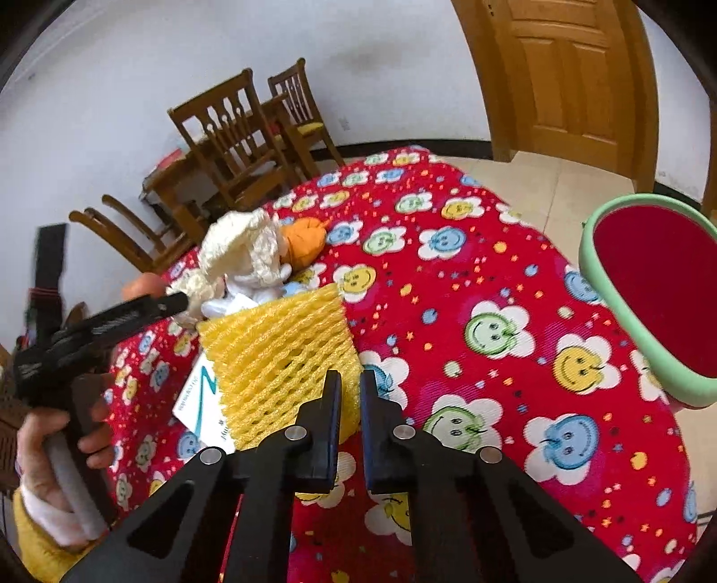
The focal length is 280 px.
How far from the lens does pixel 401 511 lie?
0.097 meters

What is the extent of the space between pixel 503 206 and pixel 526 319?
11.7cm

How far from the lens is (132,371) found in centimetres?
26.4

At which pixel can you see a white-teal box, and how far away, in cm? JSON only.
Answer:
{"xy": [202, 399], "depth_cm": 13.8}

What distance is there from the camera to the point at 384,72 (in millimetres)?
1251

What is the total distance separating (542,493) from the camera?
1.79 inches

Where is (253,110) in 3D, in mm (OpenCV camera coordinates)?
(-440, -879, 950)

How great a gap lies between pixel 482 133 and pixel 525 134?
0.292 m

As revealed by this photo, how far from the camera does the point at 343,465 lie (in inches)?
4.75

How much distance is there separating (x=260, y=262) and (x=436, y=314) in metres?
0.121

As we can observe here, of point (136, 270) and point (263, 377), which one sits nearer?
point (263, 377)

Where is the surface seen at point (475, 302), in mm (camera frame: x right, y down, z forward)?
(72, -3, 152)

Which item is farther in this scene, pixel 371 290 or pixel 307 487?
pixel 371 290

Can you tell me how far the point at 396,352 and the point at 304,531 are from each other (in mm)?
110

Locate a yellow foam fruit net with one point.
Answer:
[278, 354]

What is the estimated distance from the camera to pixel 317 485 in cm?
6.5

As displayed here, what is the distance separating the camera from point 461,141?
135.7 centimetres

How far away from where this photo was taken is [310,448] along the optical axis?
7.5 centimetres

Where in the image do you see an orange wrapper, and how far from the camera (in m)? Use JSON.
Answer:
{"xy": [305, 239], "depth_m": 0.234}

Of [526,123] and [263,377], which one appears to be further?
[526,123]

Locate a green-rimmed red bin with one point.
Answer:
[654, 286]

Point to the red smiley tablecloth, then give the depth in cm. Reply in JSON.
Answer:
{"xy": [471, 291], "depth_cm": 15.8}
